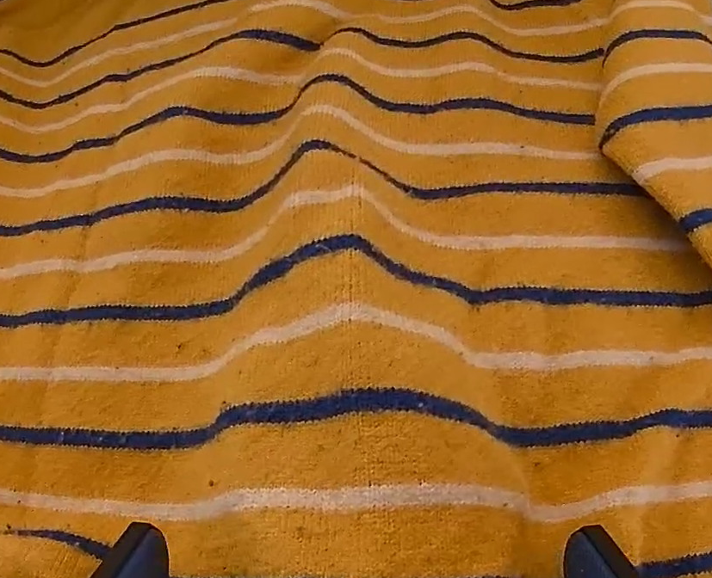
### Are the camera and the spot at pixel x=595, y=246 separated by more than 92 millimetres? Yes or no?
Yes.

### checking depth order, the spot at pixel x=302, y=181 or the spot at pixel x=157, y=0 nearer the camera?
The spot at pixel x=302, y=181.

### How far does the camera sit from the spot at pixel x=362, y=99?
182 millimetres.

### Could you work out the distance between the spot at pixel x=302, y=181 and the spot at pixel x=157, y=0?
180 millimetres.

